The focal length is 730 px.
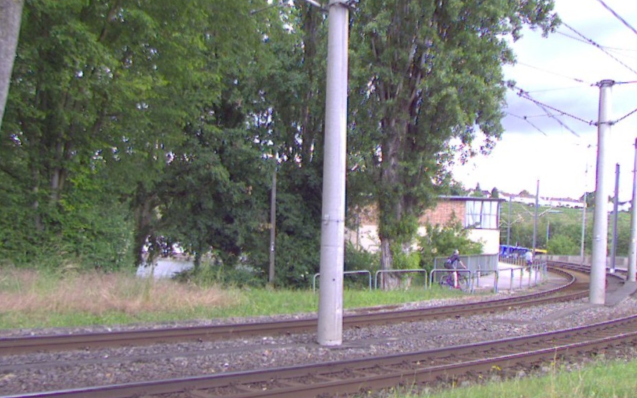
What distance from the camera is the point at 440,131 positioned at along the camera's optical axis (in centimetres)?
2718

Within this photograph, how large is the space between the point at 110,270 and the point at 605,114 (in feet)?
49.8

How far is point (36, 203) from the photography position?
17.9 metres

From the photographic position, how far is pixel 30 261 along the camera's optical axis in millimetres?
17809

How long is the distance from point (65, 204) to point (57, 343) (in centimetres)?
887

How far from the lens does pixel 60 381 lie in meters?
7.92

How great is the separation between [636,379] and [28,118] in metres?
15.2

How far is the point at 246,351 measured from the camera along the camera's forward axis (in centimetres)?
1036

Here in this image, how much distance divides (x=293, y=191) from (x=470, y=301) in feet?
36.9

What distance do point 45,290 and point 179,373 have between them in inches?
258

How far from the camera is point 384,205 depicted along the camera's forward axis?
28.4m

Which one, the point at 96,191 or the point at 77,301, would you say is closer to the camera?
the point at 77,301

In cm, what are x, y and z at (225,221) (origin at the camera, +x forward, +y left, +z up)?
(2717, 351, -82)

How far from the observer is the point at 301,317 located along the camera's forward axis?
1574 centimetres

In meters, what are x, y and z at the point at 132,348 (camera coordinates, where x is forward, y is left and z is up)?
(9.82, 2.58, -1.98)

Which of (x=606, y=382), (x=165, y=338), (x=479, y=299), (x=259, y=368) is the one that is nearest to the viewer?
(x=606, y=382)

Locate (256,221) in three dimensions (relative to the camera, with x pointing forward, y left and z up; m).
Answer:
(27.14, 2.34, -0.84)

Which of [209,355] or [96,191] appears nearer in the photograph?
[209,355]

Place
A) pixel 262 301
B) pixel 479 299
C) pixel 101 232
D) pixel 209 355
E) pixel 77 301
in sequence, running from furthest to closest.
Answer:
pixel 479 299 > pixel 101 232 > pixel 262 301 > pixel 77 301 > pixel 209 355

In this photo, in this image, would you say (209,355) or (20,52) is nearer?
(20,52)

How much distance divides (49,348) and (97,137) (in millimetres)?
11006

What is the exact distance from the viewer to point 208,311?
51.9 ft

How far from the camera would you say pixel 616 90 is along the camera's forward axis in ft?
74.3
